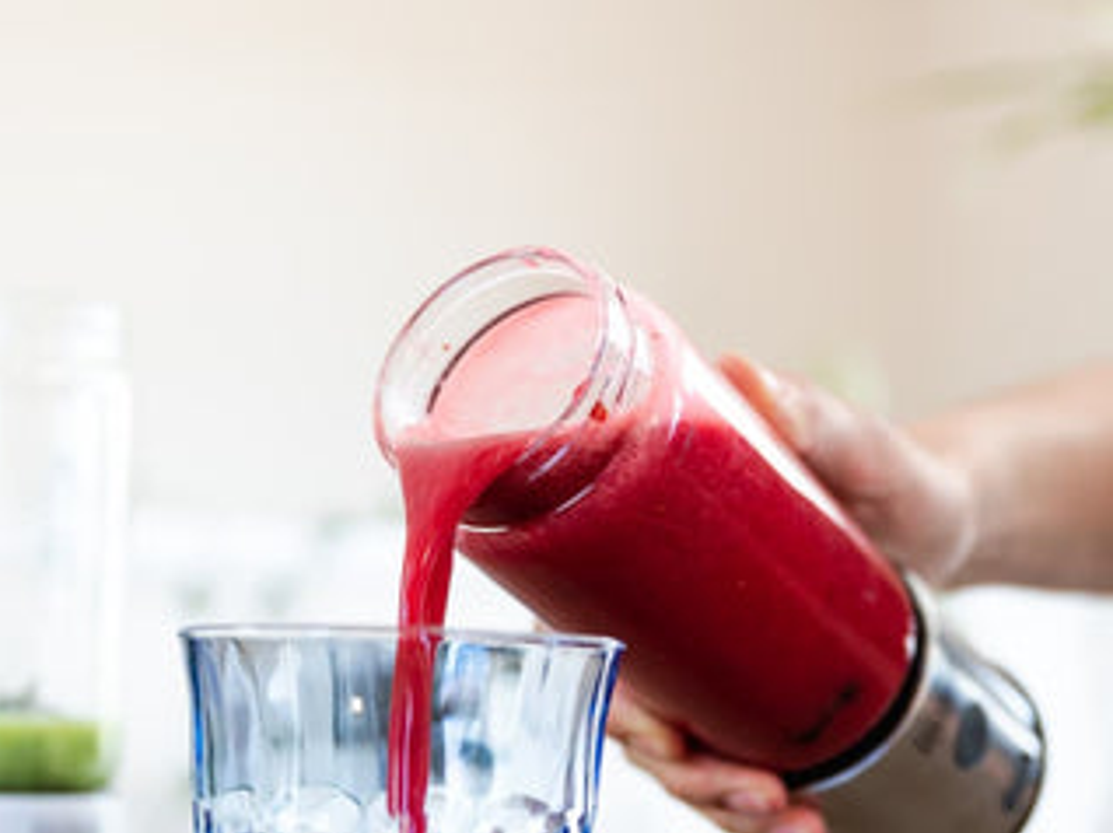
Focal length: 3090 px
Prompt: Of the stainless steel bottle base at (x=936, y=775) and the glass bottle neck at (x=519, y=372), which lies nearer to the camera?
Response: glass bottle neck

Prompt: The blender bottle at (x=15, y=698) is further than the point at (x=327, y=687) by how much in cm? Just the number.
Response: 33.1

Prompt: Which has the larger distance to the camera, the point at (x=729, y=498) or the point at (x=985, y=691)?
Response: point at (x=985, y=691)

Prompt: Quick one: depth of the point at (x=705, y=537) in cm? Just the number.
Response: 71.0

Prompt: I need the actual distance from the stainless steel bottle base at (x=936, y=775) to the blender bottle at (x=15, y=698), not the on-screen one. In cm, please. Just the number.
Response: 26.9

